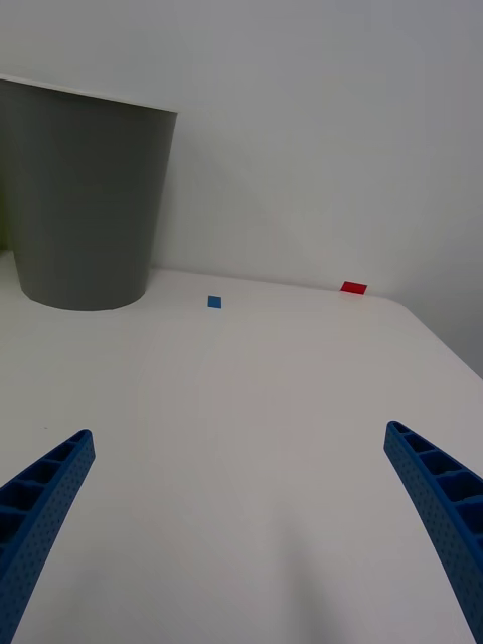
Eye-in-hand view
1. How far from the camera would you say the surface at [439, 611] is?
I'd say 22.4 cm.
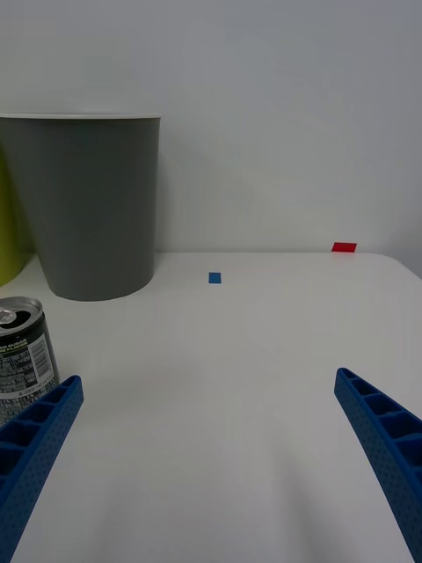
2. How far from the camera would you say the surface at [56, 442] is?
I'd say 11.4 cm.
